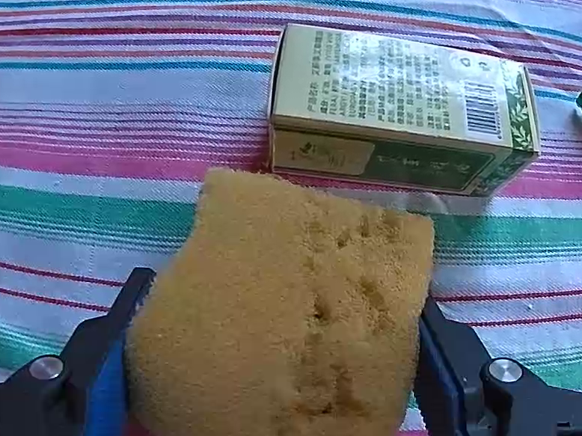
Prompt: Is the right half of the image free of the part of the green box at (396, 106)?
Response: no

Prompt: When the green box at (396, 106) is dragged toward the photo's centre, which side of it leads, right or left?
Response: left

